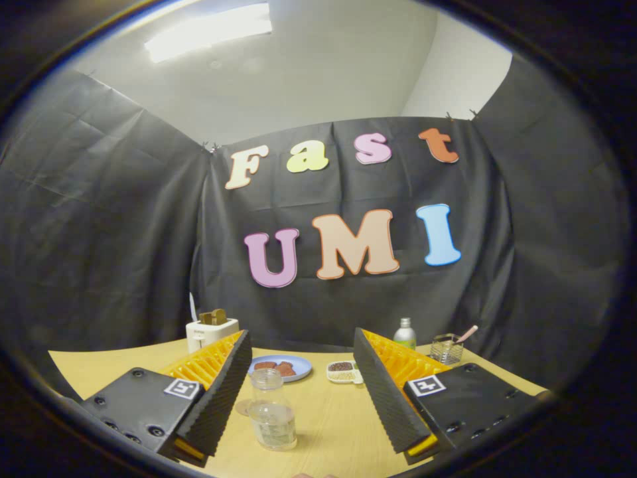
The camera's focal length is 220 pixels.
1. Where in the image do you see a white toaster, and how far from the camera (in cm)? Not visible? Then just say "can't see it".
(210, 332), 47.8 centimeters
2. At which pixel can you see the small white tray, and how far away, in cm? Not visible? Then just say "can't see it".
(344, 372), 44.2 centimeters
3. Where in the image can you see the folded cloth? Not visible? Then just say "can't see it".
can't see it
4. How far into the scene is the surface at (269, 301), counting from the camera?
89.5 centimeters.
